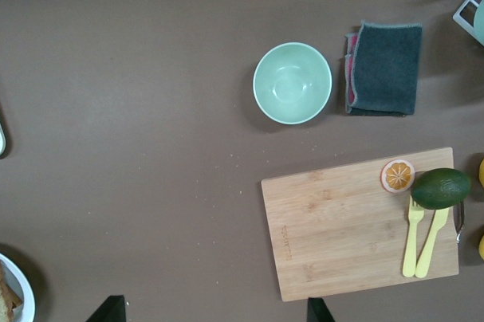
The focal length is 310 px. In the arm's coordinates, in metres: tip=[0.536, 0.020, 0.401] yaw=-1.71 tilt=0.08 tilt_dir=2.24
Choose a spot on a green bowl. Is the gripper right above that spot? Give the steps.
Green bowl: at (293, 75)
Spot straight below the gripper: (243, 187)
Error right in the picture ~ 0.085 m
Error up in the picture ~ 0.189 m
Picture right, in the arm's axes = (cos(yaw), sin(yaw)) = (cos(-1.71), sin(-1.71)) = (-0.139, -0.990)
Picture up, in the arm's axes = (-sin(yaw), cos(yaw)) = (0.990, -0.139)
Move = error right * picture right + error up * picture up = 0.085 * (-0.139, -0.990) + 0.189 * (0.990, -0.139) = (0.175, -0.110) m
Target = tip + move = (0.536, 0.020) + (0.175, -0.110) = (0.711, -0.090) m
Length of the move = sqrt(0.175**2 + (-0.110)**2) = 0.207 m
Lined up (within 0.02 m)? 0.207 >= 0.02, so no
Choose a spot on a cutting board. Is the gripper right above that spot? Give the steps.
Cutting board: at (339, 227)
Spot straight below the gripper: (243, 187)
Error right in the picture ~ 0.172 m
Error up in the picture ~ -0.072 m
Picture right, in the arm's axes = (cos(yaw), sin(yaw)) = (cos(-1.71), sin(-1.71)) = (-0.139, -0.990)
Picture up, in the arm's axes = (-sin(yaw), cos(yaw)) = (0.990, -0.139)
Move = error right * picture right + error up * picture up = 0.172 * (-0.139, -0.990) + (-0.072) * (0.990, -0.139) = (-0.095, -0.160) m
Target = tip + move = (0.536, 0.020) + (-0.095, -0.160) = (0.441, -0.140) m
Length of the move = sqrt((-0.095)**2 + (-0.160)**2) = 0.186 m
Lined up (within 0.02 m)? 0.186 >= 0.02, so no
